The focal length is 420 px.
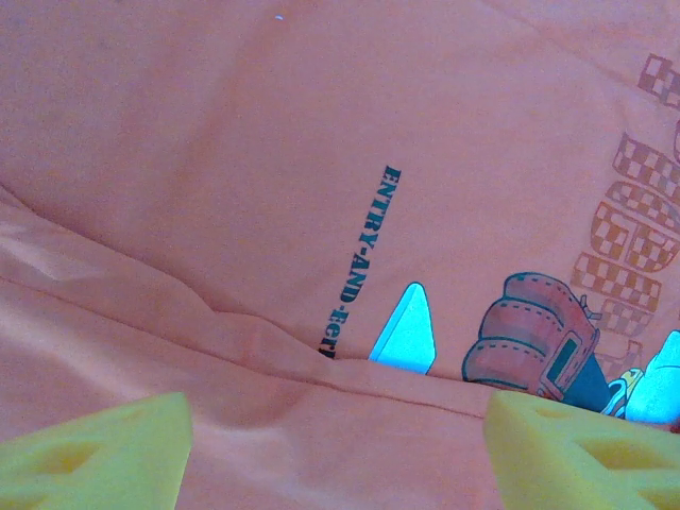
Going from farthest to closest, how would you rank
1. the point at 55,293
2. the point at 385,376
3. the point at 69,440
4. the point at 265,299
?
1. the point at 385,376
2. the point at 265,299
3. the point at 55,293
4. the point at 69,440

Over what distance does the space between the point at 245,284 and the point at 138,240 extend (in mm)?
32

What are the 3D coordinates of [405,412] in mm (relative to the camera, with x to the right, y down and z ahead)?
(28, 60, 160)

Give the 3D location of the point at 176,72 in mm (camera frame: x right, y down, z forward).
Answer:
(-41, -48, 109)

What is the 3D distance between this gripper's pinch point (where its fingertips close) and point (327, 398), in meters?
0.055

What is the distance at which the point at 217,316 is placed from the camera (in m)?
0.125

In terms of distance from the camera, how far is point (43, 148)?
10.2 cm

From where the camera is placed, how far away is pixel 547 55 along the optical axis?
0.499ft

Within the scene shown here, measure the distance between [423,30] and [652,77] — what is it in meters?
0.114

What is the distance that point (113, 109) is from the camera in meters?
0.106

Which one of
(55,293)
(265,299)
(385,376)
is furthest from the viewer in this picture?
(385,376)

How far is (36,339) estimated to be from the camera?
0.110m

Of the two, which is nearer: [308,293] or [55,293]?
[55,293]

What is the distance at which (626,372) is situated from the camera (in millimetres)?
207

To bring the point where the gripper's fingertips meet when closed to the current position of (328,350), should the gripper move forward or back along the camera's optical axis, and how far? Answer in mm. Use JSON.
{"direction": "forward", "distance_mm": 49}

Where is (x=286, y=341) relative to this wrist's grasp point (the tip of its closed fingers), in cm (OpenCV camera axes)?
(-1.6, -0.8, 4.3)

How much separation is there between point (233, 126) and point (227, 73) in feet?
0.046

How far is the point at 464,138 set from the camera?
14.6 centimetres

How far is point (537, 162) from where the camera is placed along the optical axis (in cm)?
16.0

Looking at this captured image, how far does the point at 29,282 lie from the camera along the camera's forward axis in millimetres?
106

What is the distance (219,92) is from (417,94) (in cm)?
6.3

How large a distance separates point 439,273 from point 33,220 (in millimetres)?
125

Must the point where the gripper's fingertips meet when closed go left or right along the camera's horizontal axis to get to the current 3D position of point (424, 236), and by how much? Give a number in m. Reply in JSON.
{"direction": "right", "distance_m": 0.031}

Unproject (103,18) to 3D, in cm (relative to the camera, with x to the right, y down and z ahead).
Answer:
(-5.6, -5.8, 10.1)

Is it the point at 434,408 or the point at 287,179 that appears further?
the point at 434,408

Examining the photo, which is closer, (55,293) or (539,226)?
(55,293)

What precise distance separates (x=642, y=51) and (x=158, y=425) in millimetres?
217
